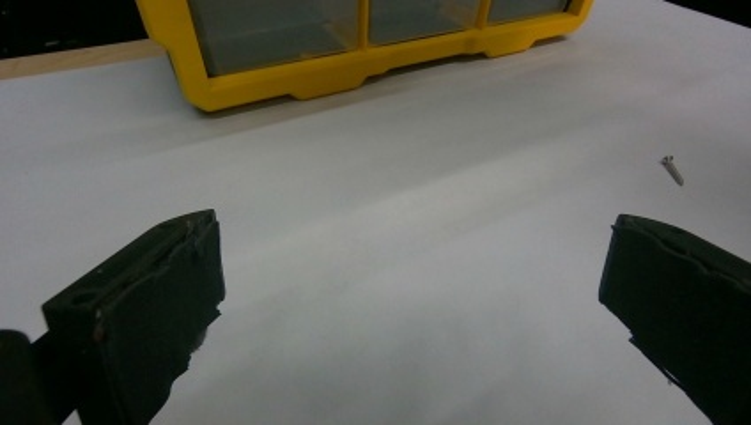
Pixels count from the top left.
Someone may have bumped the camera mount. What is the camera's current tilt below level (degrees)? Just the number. 46
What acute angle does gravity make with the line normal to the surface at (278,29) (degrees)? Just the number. 89
